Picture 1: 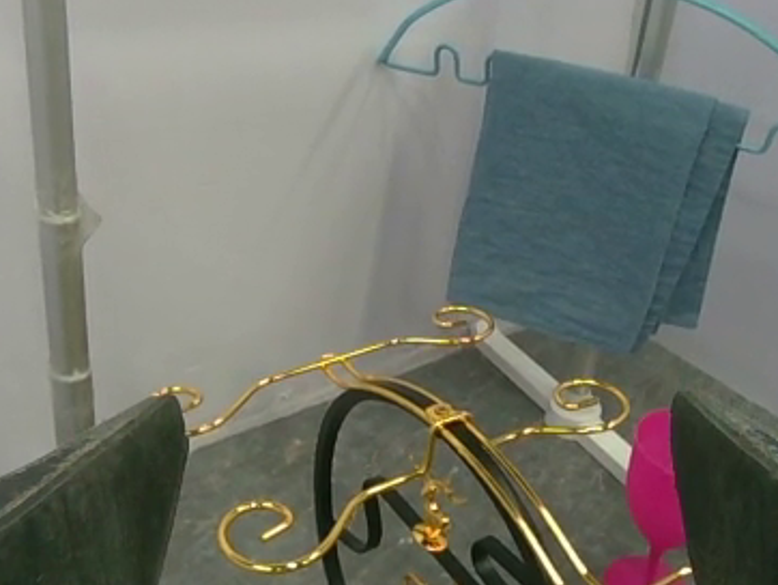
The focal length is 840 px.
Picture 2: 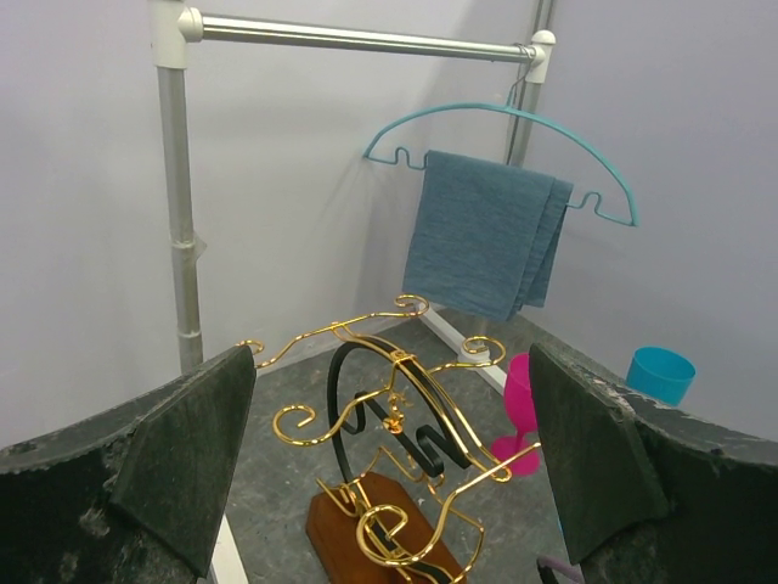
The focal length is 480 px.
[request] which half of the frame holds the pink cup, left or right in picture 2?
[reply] right
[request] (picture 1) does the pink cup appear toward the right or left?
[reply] right
